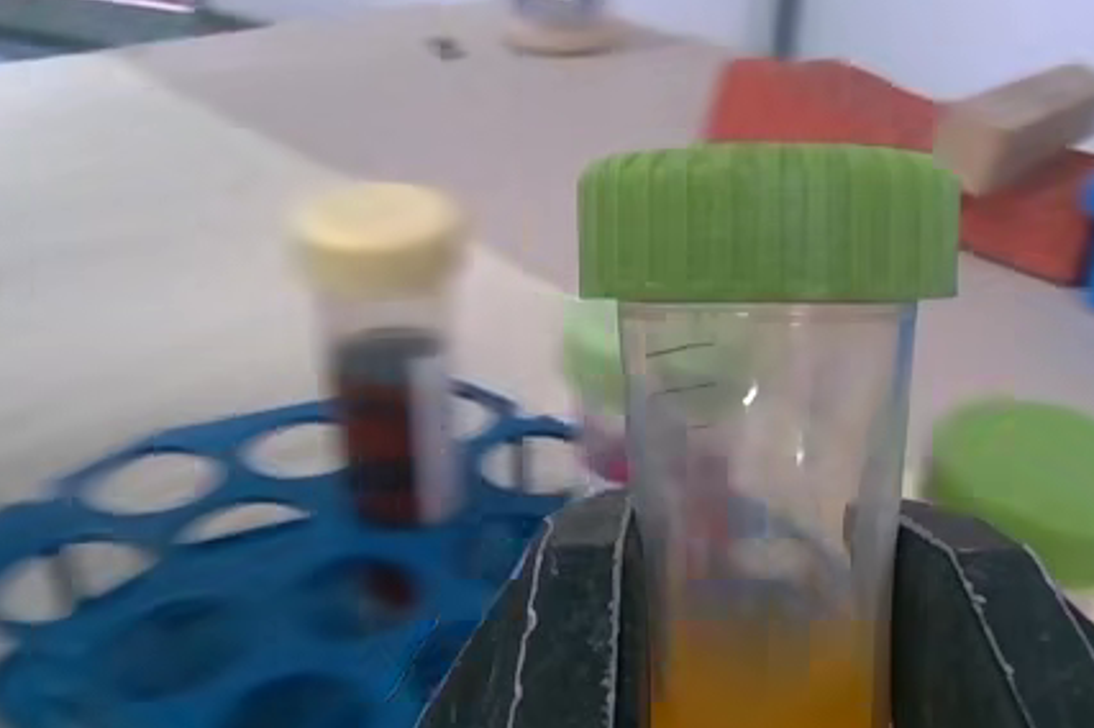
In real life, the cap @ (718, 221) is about 3 cm long.
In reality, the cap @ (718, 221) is 1 cm wide.
